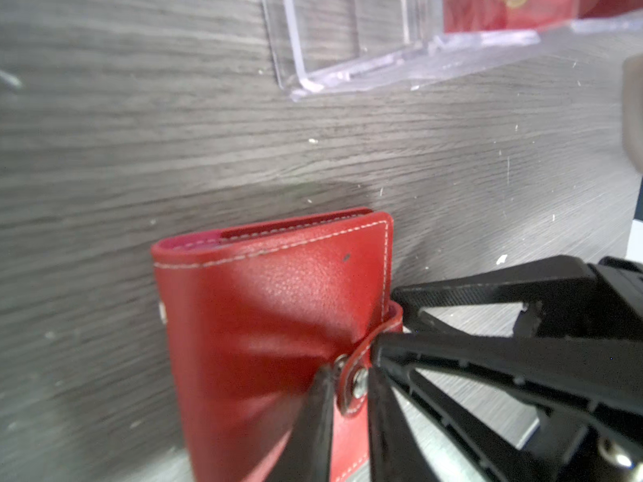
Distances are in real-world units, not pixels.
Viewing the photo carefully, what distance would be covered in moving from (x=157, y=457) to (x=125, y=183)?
79mm

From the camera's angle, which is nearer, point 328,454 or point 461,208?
point 328,454

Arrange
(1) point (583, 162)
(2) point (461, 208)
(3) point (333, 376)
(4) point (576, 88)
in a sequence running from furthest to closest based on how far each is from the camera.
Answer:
(1) point (583, 162) > (4) point (576, 88) > (2) point (461, 208) > (3) point (333, 376)

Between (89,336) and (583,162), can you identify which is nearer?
(89,336)

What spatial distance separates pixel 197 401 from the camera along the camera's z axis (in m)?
0.077

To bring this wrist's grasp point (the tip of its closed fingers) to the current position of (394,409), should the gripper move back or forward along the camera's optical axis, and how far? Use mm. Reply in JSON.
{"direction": "back", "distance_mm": 23}

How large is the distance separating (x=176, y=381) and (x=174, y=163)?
0.055 m

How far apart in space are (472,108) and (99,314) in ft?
0.545

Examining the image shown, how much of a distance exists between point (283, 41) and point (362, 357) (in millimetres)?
101

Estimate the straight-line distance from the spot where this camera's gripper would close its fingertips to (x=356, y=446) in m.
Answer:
0.032

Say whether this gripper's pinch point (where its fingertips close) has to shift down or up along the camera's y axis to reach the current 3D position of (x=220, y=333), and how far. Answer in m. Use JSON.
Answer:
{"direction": "up", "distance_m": 0.026}

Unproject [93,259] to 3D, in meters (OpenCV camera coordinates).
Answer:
(-0.056, 0.004, 0.072)

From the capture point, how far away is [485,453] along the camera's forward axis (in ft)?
0.277

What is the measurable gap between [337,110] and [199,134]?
45 mm

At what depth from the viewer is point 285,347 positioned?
0.085 m

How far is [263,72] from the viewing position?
8.0 cm

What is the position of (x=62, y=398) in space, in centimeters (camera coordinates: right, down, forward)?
(-6.5, 3.7, 7.6)

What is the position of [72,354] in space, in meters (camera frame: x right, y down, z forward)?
(-0.062, 0.026, 0.075)

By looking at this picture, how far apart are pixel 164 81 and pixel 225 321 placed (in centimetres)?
5.9

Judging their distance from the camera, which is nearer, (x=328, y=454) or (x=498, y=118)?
(x=328, y=454)

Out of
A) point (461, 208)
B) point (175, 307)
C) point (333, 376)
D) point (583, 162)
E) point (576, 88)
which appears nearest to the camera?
point (175, 307)

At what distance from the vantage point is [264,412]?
0.284 ft

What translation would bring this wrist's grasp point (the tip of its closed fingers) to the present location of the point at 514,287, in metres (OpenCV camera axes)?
(0.070, -0.030, 0.007)

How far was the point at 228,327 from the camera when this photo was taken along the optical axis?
74 millimetres

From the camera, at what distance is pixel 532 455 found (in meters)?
0.083

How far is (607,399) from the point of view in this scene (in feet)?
0.191

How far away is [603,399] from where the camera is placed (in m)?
0.059
